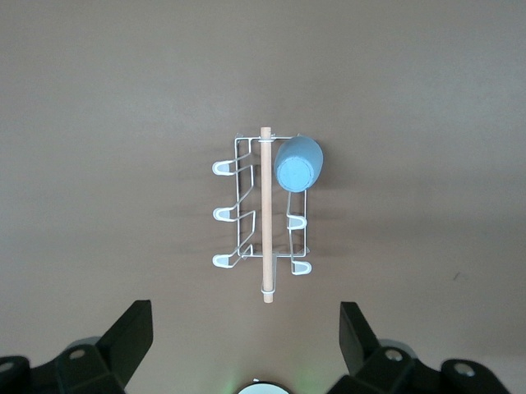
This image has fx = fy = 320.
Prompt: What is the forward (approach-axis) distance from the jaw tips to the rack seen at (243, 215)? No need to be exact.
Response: About 44 centimetres

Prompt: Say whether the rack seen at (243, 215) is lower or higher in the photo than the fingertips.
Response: Higher

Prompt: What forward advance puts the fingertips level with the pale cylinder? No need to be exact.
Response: About 27 centimetres

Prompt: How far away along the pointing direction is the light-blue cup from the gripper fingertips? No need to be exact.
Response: About 28 centimetres

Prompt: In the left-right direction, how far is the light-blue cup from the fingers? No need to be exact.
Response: Right by 6 centimetres

